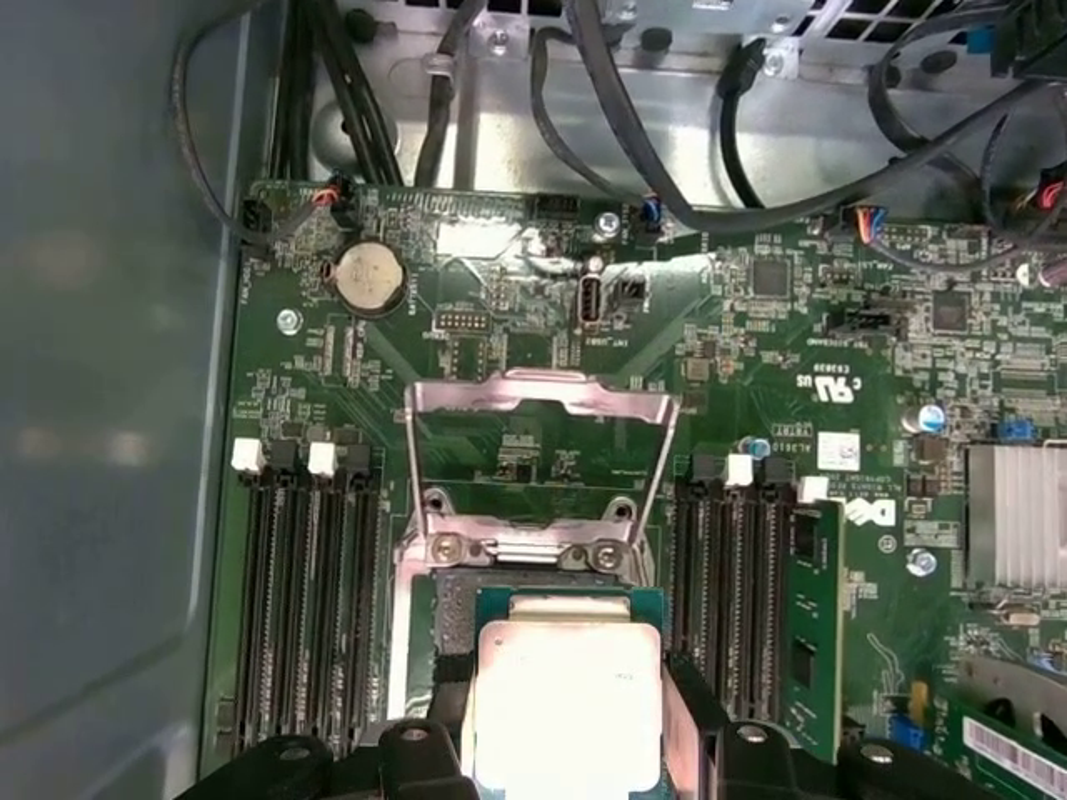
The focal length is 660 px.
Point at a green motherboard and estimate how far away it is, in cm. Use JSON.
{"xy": [802, 357], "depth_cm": 20.4}
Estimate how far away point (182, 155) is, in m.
0.165
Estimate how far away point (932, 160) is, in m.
0.206
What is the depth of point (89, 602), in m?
0.137
